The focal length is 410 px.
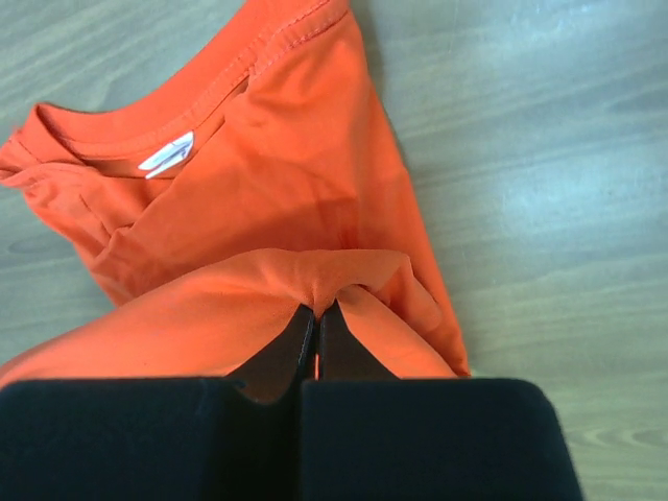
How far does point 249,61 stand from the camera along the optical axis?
0.207 metres

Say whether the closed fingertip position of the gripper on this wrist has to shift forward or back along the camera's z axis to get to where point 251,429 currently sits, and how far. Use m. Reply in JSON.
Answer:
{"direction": "back", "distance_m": 0.102}

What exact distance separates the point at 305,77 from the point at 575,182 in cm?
14.3

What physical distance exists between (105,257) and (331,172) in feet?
0.574

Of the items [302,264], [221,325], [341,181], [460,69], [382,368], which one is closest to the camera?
[382,368]

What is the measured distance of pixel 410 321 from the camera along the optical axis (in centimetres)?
22.9

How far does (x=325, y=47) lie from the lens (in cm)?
19.2

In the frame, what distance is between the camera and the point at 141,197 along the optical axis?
0.262m

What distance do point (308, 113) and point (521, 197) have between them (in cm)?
11.8

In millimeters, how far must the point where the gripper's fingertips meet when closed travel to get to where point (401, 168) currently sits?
99

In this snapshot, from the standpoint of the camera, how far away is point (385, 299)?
21.3 centimetres

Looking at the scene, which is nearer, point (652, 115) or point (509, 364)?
point (652, 115)

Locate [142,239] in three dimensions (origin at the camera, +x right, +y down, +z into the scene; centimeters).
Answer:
(-12.8, -0.9, 26.8)

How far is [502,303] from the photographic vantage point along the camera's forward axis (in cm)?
24.1

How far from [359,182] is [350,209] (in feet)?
0.053

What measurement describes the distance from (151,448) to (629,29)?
0.736 feet

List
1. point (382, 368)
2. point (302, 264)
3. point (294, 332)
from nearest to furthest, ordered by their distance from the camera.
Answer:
point (382, 368) < point (294, 332) < point (302, 264)

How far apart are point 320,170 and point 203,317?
9.8cm

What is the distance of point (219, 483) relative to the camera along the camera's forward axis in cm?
3.7

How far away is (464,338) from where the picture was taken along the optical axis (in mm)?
257

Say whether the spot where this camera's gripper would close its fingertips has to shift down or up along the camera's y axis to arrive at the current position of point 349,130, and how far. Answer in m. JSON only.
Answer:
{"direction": "up", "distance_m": 0.080}

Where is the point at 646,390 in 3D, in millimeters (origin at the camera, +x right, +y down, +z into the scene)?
(187, 83, 245)

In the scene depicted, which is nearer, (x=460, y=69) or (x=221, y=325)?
(x=221, y=325)

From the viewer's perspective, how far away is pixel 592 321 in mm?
233

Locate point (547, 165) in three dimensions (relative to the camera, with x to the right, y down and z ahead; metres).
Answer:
(0.104, -0.043, 0.202)

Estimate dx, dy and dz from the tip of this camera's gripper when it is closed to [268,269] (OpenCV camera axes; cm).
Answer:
(-1.9, -1.3, 0.1)

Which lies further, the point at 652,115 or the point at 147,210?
the point at 147,210
